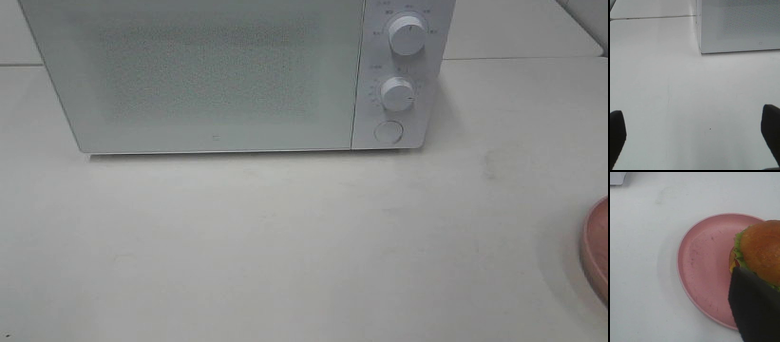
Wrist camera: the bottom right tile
1. How far away is the pink plate at (x=706, y=257) from the hand's fingertips?
29.0 cm.
2. State the lateral offset of the burger at (x=776, y=253) with respect to the gripper tips.
Right 15.3 cm.
3. remaining TCP advance to the burger at (x=776, y=253)?
16.8 cm.
